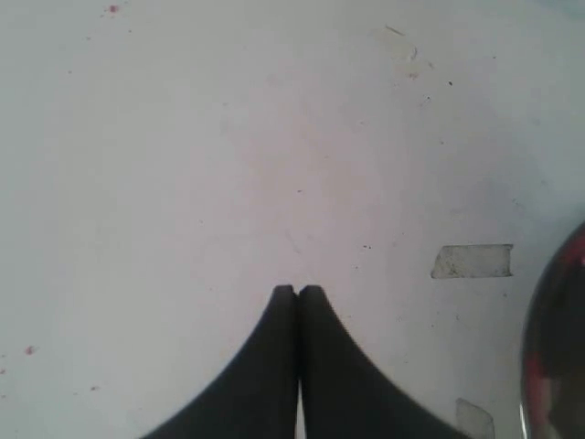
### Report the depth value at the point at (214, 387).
about 7.3 centimetres

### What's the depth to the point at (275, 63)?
about 32.8 centimetres

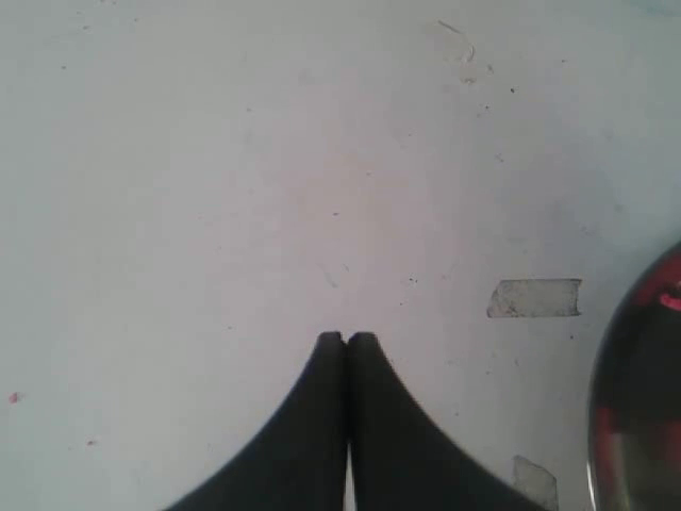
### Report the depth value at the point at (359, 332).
about 27.8 centimetres

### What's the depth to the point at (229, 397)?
about 26.6 centimetres

